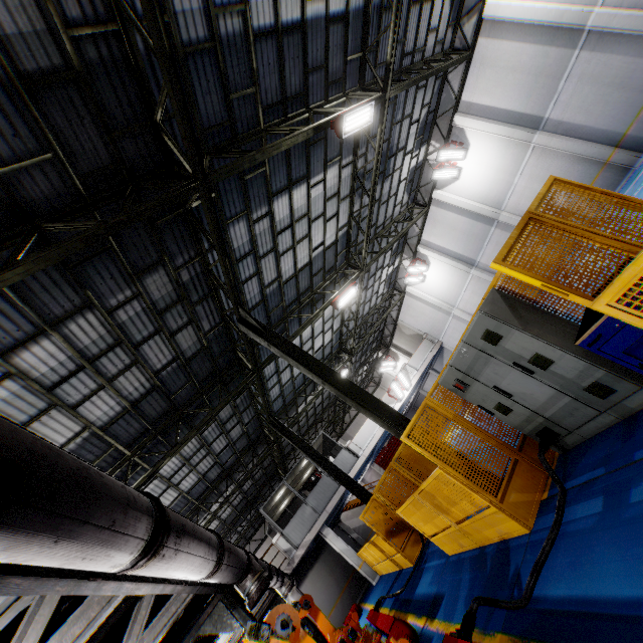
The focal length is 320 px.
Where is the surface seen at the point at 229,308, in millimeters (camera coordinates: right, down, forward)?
(-2940, -402, 10281)

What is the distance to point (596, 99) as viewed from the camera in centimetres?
1299

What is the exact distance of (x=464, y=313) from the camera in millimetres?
23391

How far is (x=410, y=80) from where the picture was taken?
37.8 feet

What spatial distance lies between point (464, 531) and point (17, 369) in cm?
967

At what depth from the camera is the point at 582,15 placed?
38.6ft

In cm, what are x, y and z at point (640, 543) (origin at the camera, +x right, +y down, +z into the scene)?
(290, 201, 292)

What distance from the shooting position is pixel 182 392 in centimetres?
1123

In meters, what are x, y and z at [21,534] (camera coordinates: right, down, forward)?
(-1.30, 0.92, 1.39)

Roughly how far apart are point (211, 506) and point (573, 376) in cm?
1919

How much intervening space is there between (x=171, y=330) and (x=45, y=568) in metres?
8.02

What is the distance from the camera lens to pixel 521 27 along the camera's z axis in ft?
42.8

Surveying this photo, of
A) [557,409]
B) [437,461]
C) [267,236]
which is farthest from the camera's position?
[267,236]

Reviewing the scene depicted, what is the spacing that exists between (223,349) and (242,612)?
7959 mm

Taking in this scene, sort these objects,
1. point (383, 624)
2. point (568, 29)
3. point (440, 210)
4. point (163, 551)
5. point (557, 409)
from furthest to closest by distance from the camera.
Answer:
point (440, 210) → point (568, 29) → point (383, 624) → point (557, 409) → point (163, 551)

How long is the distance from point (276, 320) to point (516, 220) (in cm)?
1401

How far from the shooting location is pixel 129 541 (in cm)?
210

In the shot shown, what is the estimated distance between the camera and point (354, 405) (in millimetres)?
8297

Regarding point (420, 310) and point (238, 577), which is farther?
point (420, 310)

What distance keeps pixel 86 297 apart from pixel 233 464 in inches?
527

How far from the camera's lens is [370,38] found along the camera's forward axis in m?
10.3

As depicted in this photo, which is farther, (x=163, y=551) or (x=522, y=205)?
(x=522, y=205)

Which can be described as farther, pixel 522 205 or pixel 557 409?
pixel 522 205
